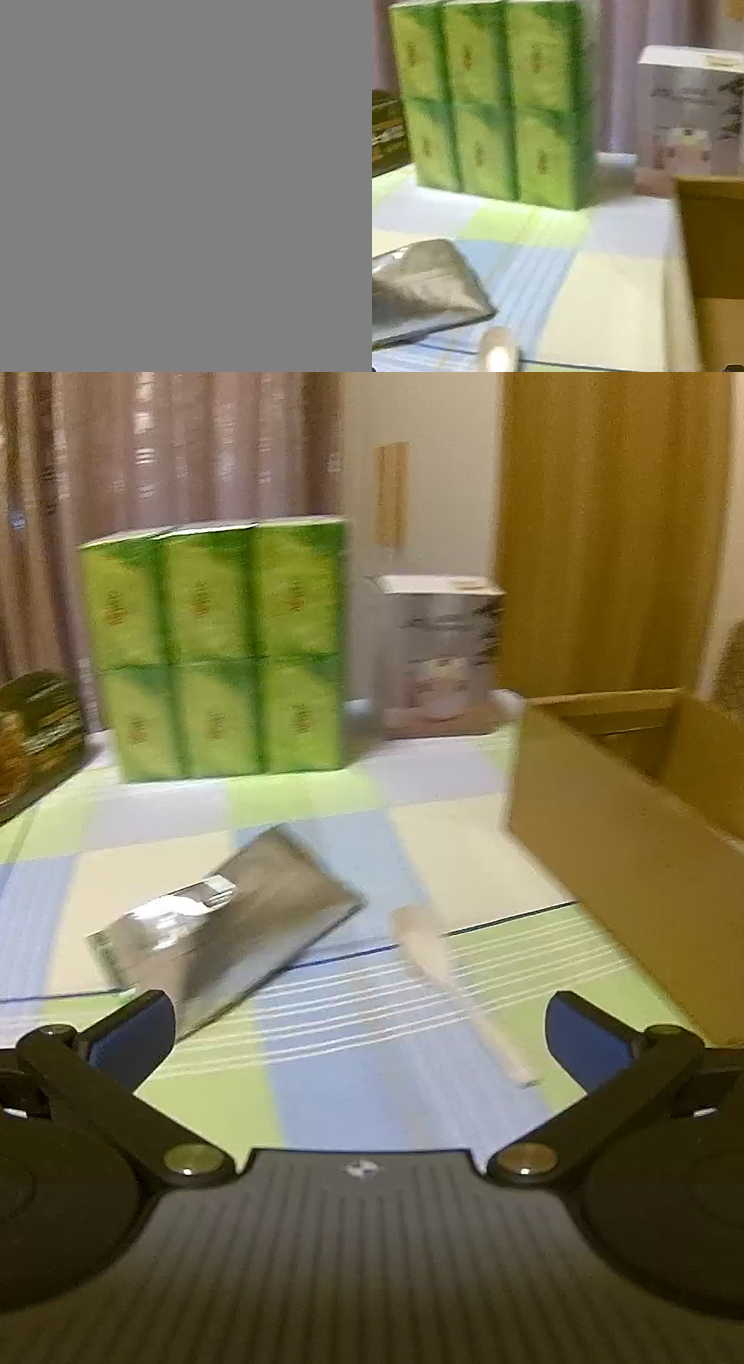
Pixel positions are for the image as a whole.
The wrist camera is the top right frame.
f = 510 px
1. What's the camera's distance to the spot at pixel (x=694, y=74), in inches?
around 22.9 in
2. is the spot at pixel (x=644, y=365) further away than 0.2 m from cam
yes
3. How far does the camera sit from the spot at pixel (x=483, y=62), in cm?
around 58.9 cm
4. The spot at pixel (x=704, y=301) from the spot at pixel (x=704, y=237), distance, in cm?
around 6.9 cm
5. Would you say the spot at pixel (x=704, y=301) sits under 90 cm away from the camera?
yes
